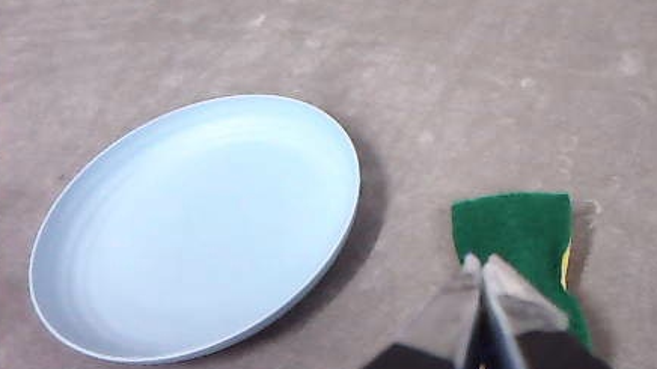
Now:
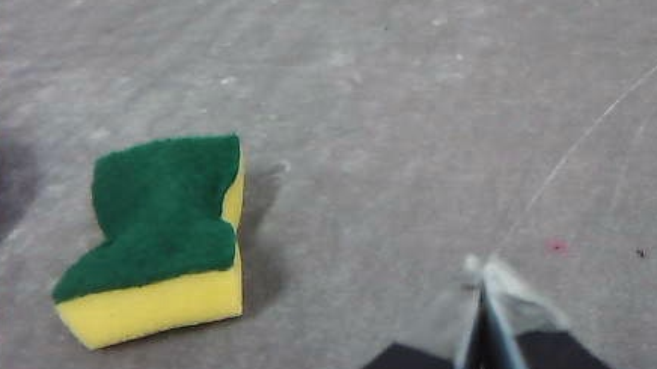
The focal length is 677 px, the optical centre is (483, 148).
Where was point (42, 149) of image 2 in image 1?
[381, 149]
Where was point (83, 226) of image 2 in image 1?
[434, 247]
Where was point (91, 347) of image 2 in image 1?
out of view
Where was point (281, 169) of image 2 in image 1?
[592, 210]
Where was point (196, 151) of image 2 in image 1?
[538, 212]
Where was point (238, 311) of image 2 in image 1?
out of view
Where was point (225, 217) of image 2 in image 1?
[563, 279]
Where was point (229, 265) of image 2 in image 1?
hidden
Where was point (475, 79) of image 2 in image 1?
out of view
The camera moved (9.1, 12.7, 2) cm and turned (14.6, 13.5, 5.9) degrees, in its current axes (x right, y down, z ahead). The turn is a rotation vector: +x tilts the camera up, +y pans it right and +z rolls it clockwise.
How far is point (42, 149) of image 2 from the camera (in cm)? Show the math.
Same point in image 1: (381, 149)
Lens distortion: small
Without the rotation = (381, 149) rotated by (-14.6, -13.5, -5.9) degrees = (211, 353)
Shift in y = 353 - 149 = 204 px
Pixels from centre = 353 - 148 = 205 px
Depth = (focal length * move down - pixels from centre * move ahead) / shift = (677 * 12.7 - 205 * 2) / 204 = (8597.9 - 410) / 204 = 8187.9 / 204 = 40.1 cm
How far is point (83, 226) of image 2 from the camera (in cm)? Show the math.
Same point in image 1: (434, 247)
Lens distortion: small
Without the rotation = (434, 247) rotated by (-14.6, -13.5, -5.9) degrees = (278, 458)
Shift in y = 458 - 226 = 232 px
Pixels from centre = 458 - 148 = 310 px
Depth = (focal length * move down - pixels from centre * move ahead) / shift = (677 * 12.7 - 310 * 2) / 232 = (8597.9 - 620) / 232 = 7977.9 / 232 = 34.4 cm
